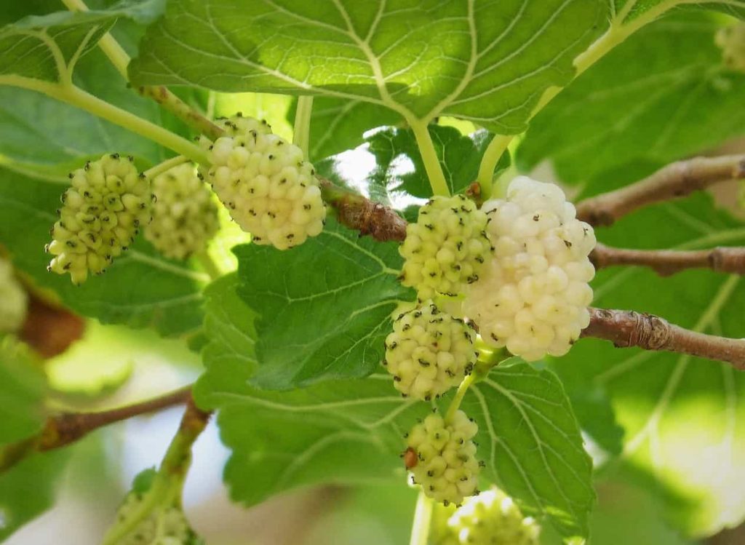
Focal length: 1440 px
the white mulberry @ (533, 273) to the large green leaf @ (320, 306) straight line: 42 millimeters
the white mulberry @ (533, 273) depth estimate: 180 millimeters
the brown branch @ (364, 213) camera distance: 195 millimeters
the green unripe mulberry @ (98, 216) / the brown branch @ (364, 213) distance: 35 millimeters
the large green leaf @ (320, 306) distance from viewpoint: 212 millimeters
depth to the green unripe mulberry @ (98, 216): 186 millimeters
